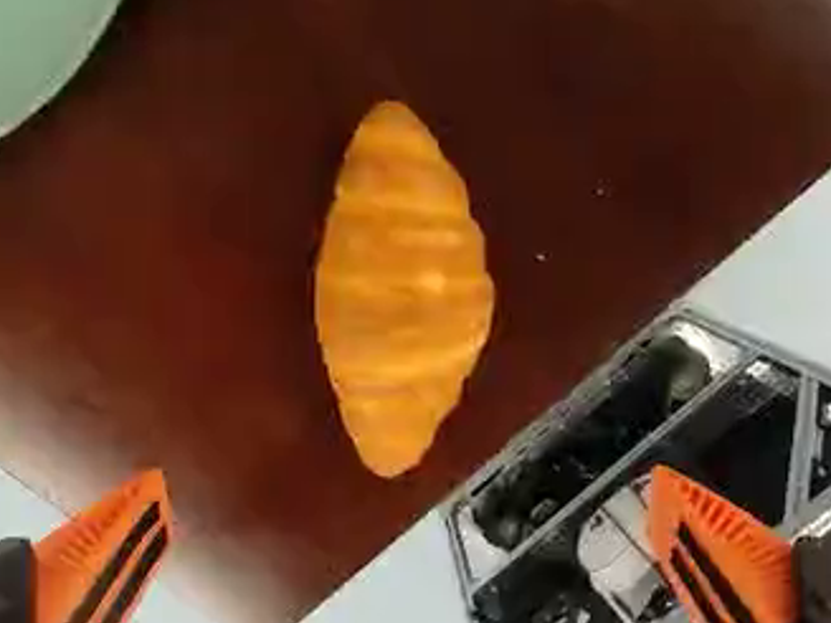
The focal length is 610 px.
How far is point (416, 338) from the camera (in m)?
0.219
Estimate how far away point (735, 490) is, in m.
0.740
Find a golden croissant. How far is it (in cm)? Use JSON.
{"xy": [404, 287], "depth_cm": 21.3}
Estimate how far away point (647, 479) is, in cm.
76.8
